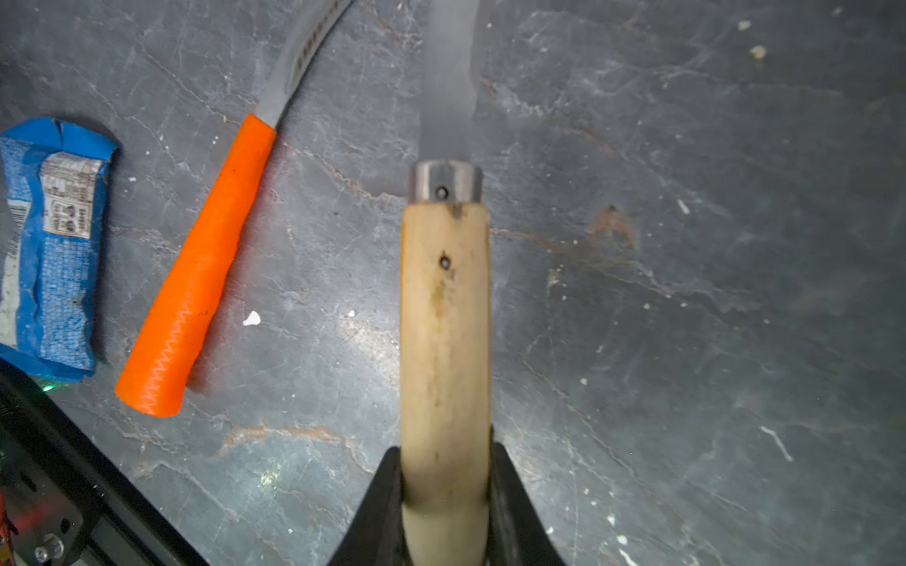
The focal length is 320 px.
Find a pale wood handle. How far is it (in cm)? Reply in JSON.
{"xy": [445, 286], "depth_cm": 6.6}
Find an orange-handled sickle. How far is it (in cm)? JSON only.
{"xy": [171, 337], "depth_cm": 15.0}
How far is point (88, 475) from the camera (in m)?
0.20
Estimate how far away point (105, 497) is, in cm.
19.5
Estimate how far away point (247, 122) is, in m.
0.14
